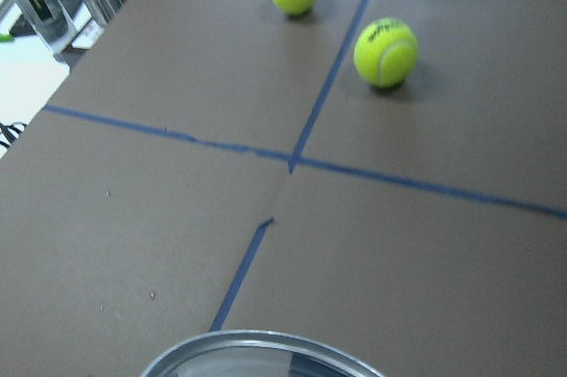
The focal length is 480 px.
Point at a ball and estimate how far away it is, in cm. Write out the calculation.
Location: (385, 48)
Edge pixels: (360, 34), (411, 69)
Apparent size = sqrt((411 - 360)**2 + (69 - 34)**2) = 62 px
True size ~ 6.9 cm
Distance = focal length * true size / apparent size = 480 * 6.9 / 62 = 53.4 cm
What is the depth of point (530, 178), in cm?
45.2
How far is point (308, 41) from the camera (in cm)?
65.0
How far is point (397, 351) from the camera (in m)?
0.393
